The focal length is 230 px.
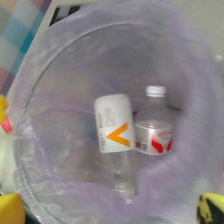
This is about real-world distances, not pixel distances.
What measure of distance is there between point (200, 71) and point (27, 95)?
227 millimetres

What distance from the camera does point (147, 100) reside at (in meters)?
0.422

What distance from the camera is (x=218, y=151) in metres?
0.207

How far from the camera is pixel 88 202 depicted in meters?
0.266

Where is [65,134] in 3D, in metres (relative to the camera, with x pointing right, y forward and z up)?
(-0.077, 0.369, -0.037)

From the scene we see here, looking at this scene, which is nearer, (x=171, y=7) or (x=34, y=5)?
(x=171, y=7)

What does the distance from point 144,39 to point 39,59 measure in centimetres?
14.5

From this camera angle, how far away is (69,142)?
1.229 ft

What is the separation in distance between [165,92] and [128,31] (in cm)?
15.1

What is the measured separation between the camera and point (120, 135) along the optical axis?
38.8 centimetres

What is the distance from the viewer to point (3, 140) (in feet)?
2.304

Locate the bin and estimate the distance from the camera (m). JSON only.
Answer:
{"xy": [33, 124], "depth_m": 0.322}

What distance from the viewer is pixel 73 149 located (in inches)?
14.93

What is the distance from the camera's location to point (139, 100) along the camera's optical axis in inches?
17.43

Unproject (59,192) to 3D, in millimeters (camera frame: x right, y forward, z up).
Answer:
(-65, 275, -99)

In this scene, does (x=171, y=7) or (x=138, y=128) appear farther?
(x=138, y=128)

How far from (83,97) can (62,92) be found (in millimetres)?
44

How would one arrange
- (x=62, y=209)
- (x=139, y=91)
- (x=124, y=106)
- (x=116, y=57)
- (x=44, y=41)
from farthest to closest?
(x=139, y=91) → (x=124, y=106) → (x=116, y=57) → (x=44, y=41) → (x=62, y=209)
